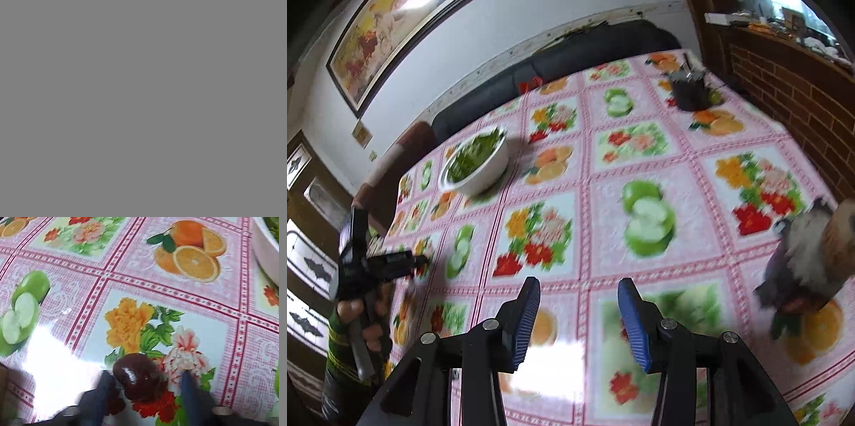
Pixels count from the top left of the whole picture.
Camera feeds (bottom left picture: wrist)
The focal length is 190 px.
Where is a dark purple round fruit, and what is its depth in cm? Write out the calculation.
Location: (136, 373)
Endpoints: (123, 387), (158, 367)
Span in pixels = sqrt((158 - 123)^2 + (387 - 367)^2) = 40 px
Real span: about 2.4 cm
Distance = focal length * real span / span in pixels = 190 * 2.4 / 40 = 11.4 cm
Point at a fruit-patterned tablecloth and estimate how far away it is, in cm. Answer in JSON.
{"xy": [185, 315], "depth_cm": 14.3}
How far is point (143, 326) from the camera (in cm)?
14.0
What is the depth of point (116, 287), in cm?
15.4
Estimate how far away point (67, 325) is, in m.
0.140
